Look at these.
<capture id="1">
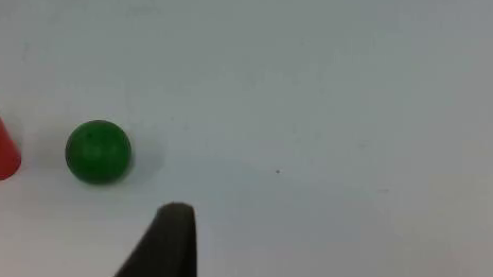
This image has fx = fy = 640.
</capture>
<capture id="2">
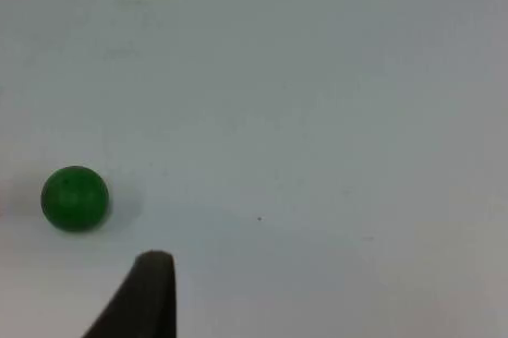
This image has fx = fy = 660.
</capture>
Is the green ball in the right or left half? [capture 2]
left
